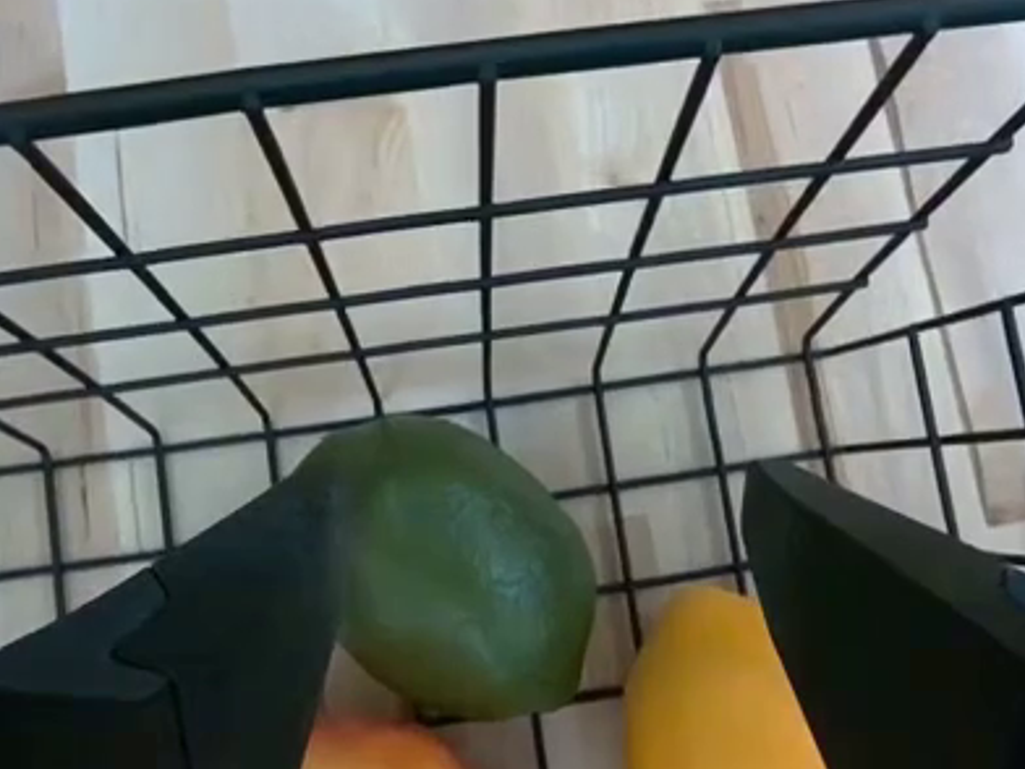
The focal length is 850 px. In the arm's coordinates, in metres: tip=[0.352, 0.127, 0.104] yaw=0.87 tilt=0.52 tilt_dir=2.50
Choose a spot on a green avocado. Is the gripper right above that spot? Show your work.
Green avocado: pixel (448, 566)
Going straight down, the gripper lands at: (546, 498)
Offset right in the image: about -0.020 m
Offset up in the image: about -0.013 m
Image right, in the arm's axes = (cos(yaw), sin(yaw)) = (cos(0.87), sin(0.87)) = (0.645, 0.764)
Image up, in the arm's axes = (-sin(yaw), cos(yaw)) = (-0.764, 0.645)
Move = offset right * image right + offset up * image up = -0.020 * (0.645, 0.764) + (-0.013) * (-0.764, 0.645) = (-0.003, -0.024) m
Goal = tip + move = (0.352, 0.127) + (-0.003, -0.024) = (0.349, 0.103) m
Distance to move = sqrt((-0.003)^2 + (-0.024)^2) = 0.024 m
Lined up (within 0.02 m)? 0.024 >= 0.02, so no
